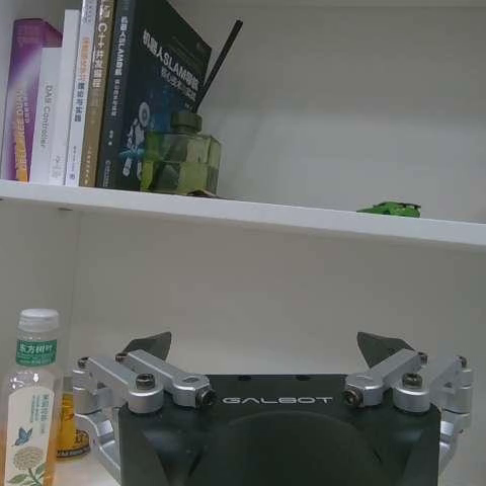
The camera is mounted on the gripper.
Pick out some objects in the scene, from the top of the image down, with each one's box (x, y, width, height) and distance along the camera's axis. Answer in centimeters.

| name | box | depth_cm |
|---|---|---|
| white book | [65, 0, 33, 186] | 45.5 |
| brown book | [79, 0, 36, 187] | 45.2 |
| black book | [96, 0, 116, 190] | 50.9 |
| white book | [49, 10, 31, 175] | 46.0 |
| purple book | [0, 18, 62, 164] | 47.6 |
| black stick | [193, 19, 50, 93] | 51.1 |
| white book | [29, 48, 32, 136] | 47.1 |
| green glass bottle | [141, 111, 80, 83] | 49.7 |
| green toy car | [358, 201, 63, 17] | 43.1 |
| yellow can | [57, 377, 33, 82] | 50.4 |

